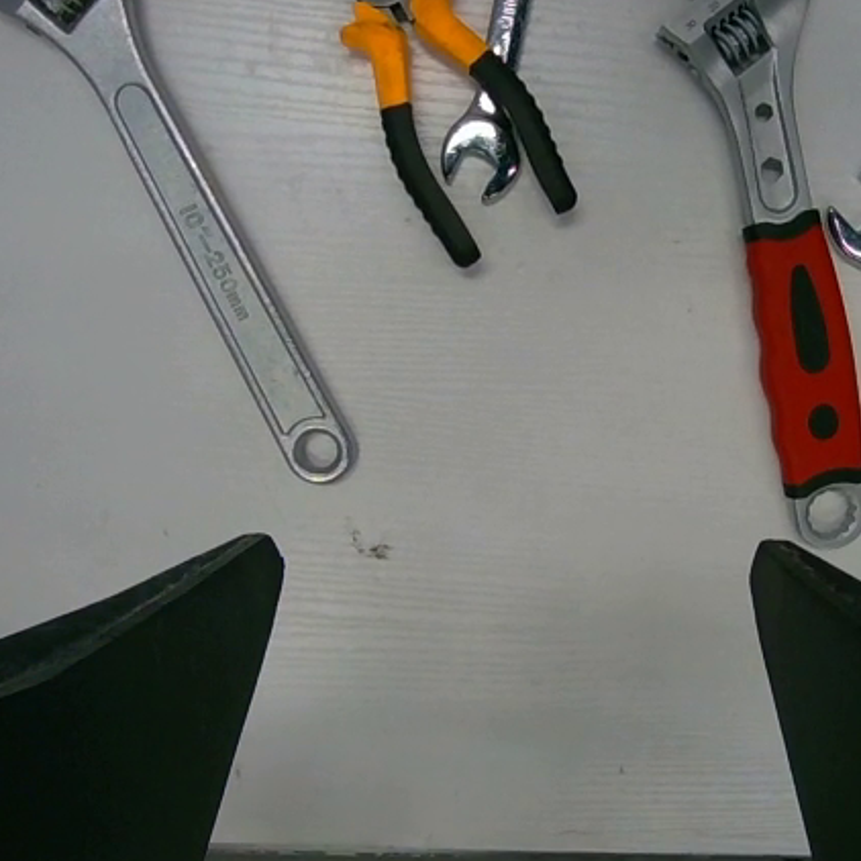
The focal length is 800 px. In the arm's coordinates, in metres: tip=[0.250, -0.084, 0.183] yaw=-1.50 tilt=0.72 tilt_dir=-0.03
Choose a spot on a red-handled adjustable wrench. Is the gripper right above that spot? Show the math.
Red-handled adjustable wrench: at (739, 33)
Going straight down, the gripper lands at: (493, 437)
Error right in the picture ≈ 0.088 m
Error up in the picture ≈ 0.146 m
Picture right, in the arm's axes = (cos(yaw), sin(yaw)) = (cos(-1.50), sin(-1.50)) = (0.071, -0.997)
Picture up, in the arm's axes = (-sin(yaw), cos(yaw)) = (0.997, 0.071)
Move = error right × picture right + error up × picture up = 0.088 × (0.071, -0.997) + 0.146 × (0.997, 0.071) = (0.152, -0.077) m
Target = tip + move = (0.250, -0.084) + (0.152, -0.077) = (0.402, -0.161) m
Length of the move = √(0.152² + (-0.077)²) = 0.170 m
Lined up (within 0.02 m)? 0.170 ≥ 0.02, so no
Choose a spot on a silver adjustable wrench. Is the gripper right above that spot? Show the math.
Silver adjustable wrench: at (72, 3)
Going straight down, the gripper lands at: (493, 437)
Error right in the picture ≈ -0.143 m
Error up in the picture ≈ 0.152 m
Picture right, in the arm's axes = (cos(yaw), sin(yaw)) = (cos(-1.50), sin(-1.50)) = (0.071, -0.997)
Picture up, in the arm's axes = (-sin(yaw), cos(yaw)) = (0.997, 0.071)
Move = error right × picture right + error up × picture up = -0.143 × (0.071, -0.997) + 0.152 × (0.997, 0.071) = (0.141, 0.153) m
Target = tip + move = (0.250, -0.084) + (0.141, 0.153) = (0.391, 0.069) m
Length of the move = √(0.141² + 0.153²) = 0.208 m
Lined up (within 0.02 m)? 0.208 ≥ 0.02, so no
